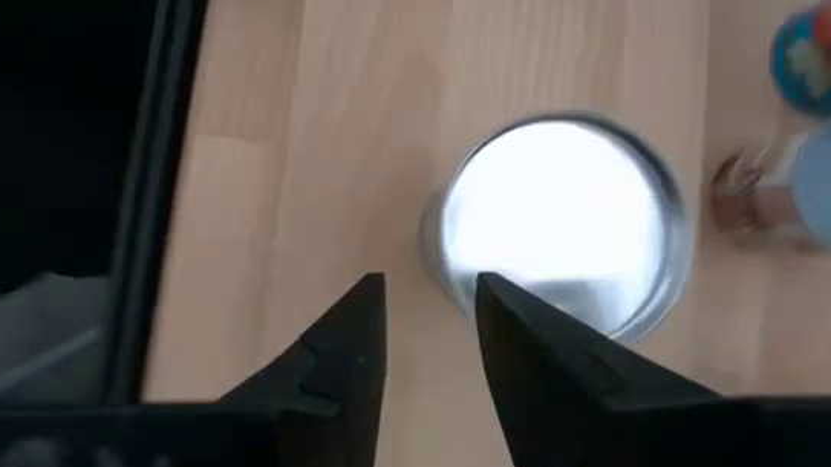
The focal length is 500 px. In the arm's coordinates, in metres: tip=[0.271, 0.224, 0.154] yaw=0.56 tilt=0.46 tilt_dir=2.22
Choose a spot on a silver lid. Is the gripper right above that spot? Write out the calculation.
Silver lid: at (563, 216)
Spot straight below the gripper: (424, 279)
Offset right in the image ~ 0.037 m
Offset up in the image ~ 0.021 m
Image right, in the arm's axes = (cos(yaw), sin(yaw)) = (cos(0.56), sin(0.56)) = (0.847, 0.531)
Image up, in the arm's axes = (-sin(yaw), cos(yaw)) = (-0.531, 0.847)
Move = offset right * image right + offset up * image up = 0.037 * (0.847, 0.531) + 0.021 * (-0.531, 0.847) = (0.020, 0.037) m
Target = tip + move = (0.271, 0.224) + (0.020, 0.037) = (0.291, 0.261) m
Length of the move = sqrt(0.020**2 + 0.037**2) = 0.042 m
Lined up (within 0.02 m)? 0.042 >= 0.02, so no
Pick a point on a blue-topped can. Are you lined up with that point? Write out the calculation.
Blue-topped can: at (828, 39)
Spot straight below the gripper: (424, 279)
Offset right in the image ~ 0.203 m
Offset up in the image ~ 0.120 m
Image right, in the arm's axes = (cos(yaw), sin(yaw)) = (cos(0.56), sin(0.56)) = (0.847, 0.531)
Image up, in the arm's axes = (-sin(yaw), cos(yaw)) = (-0.531, 0.847)
Move = offset right * image right + offset up * image up = 0.203 * (0.847, 0.531) + 0.120 * (-0.531, 0.847) = (0.108, 0.209) m
Target = tip + move = (0.271, 0.224) + (0.108, 0.209) = (0.379, 0.433) m
Length of the move = sqrt(0.108**2 + 0.209**2) = 0.235 m
Lined up (within 0.02 m)? 0.235 >= 0.02, so no
